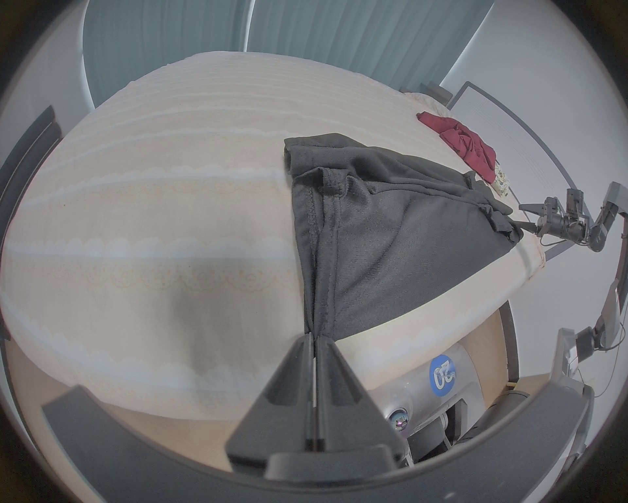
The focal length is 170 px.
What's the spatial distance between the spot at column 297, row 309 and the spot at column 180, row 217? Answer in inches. 4.1 inches
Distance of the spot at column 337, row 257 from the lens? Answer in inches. 4.7 inches
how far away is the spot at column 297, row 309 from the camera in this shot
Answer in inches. 3.8 inches
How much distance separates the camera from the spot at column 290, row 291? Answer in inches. 4.0 inches
